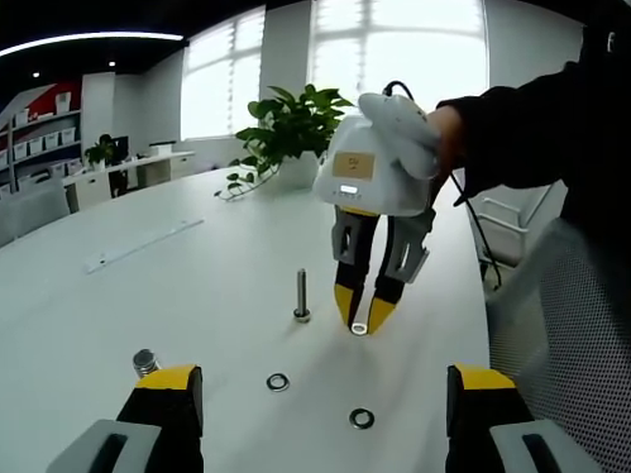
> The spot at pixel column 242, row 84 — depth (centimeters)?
about 294.4 cm
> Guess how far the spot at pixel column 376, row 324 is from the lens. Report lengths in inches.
about 9.2 in
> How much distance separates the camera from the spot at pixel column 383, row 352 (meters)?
about 0.244 m
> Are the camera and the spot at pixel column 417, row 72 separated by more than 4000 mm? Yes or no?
no
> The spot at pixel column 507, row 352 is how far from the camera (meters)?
about 0.224 m
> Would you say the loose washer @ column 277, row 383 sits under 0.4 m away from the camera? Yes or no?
yes
